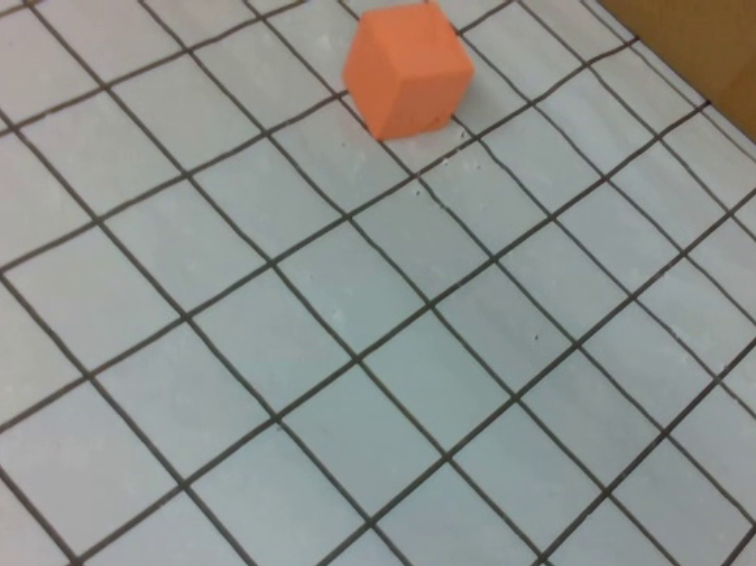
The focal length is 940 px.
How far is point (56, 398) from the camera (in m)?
0.303
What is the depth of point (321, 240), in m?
0.363
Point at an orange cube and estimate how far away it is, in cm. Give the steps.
Location: (407, 74)
Endpoints: (352, 95), (458, 42)
Apparent span = √((458 - 352)² + (95 - 42)²) = 119 px
Actual span ≈ 4.8 cm
Depth = focal length · actual span / apparent span = 940 · 4.8 / 119 = 37.9 cm
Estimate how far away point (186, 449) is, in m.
0.309
